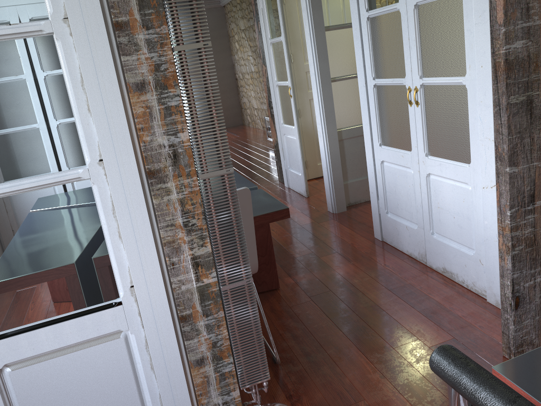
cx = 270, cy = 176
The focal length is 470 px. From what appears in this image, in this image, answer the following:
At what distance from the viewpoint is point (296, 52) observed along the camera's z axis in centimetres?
512

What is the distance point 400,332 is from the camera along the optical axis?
92.6 inches

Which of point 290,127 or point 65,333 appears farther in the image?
point 290,127

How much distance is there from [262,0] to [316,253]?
274 cm

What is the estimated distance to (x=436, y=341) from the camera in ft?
7.35

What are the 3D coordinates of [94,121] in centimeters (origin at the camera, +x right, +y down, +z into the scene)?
(-52, -17, 139)

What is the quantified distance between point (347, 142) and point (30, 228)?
320 cm

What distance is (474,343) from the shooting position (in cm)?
218

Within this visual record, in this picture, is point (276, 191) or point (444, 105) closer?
point (444, 105)

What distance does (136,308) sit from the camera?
5.08ft

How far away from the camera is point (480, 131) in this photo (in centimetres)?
227

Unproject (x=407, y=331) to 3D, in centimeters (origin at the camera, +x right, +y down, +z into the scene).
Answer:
(69, 78, 235)

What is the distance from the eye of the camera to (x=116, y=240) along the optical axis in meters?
1.49

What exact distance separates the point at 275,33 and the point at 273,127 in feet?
3.67

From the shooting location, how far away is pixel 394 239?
3295 mm

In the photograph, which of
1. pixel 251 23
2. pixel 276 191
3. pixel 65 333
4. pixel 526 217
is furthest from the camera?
pixel 251 23

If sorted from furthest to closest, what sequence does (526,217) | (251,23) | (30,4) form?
(251,23) → (526,217) → (30,4)

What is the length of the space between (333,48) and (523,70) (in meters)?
2.43

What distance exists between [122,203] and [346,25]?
311 centimetres

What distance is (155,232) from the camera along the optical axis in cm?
152

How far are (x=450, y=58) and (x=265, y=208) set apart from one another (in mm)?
1224

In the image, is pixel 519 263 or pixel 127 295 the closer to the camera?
pixel 127 295

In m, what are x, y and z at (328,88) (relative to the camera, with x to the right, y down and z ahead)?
(0.49, -0.75, 3.96)
